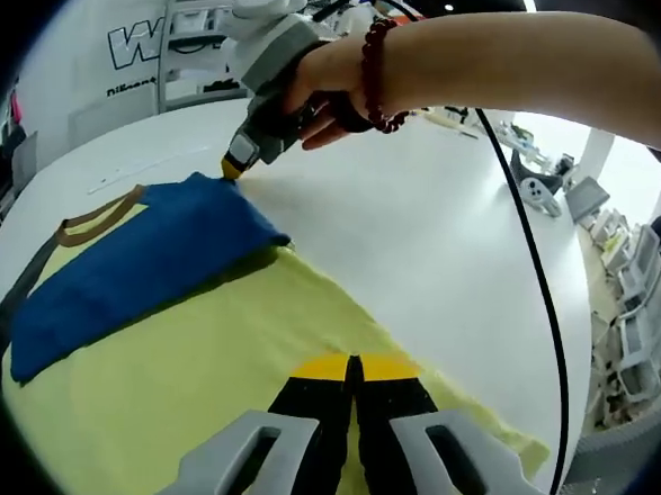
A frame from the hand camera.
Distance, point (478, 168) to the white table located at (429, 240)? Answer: 398mm
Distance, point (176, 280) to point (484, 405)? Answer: 209mm
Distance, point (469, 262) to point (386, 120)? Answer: 147mm
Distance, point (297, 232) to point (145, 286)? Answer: 126mm
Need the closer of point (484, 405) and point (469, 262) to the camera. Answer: Point (484, 405)
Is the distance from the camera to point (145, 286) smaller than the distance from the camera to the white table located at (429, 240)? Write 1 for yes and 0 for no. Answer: 1
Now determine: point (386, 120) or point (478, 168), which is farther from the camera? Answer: Point (478, 168)
